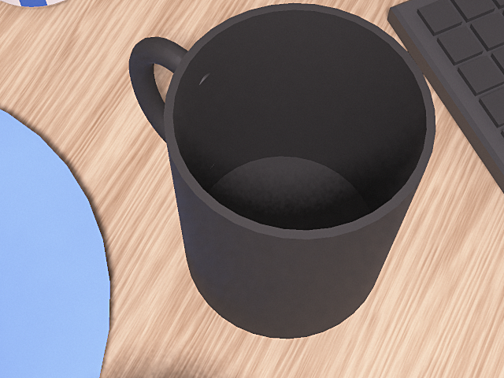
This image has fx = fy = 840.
**How far is the mug seen at x=289, y=159 from where the picture was taken in metres?**
0.392 metres

**Does the spot at pixel x=347, y=235 or the spot at pixel x=16, y=126 sit farther from the camera?**
the spot at pixel x=16, y=126

**Find the depth of the spot at pixel x=485, y=256. In metres, please.**
0.377 metres

**Estimate how far from the lens the spot at pixel x=87, y=251 is. In metres, please.**
0.360 metres

**How far away does the spot at pixel x=432, y=19 sit from the point where this was shot in metres?**
0.411 metres

**What distance separates the spot at pixel x=342, y=376 from the camera in metres?**
0.353 metres

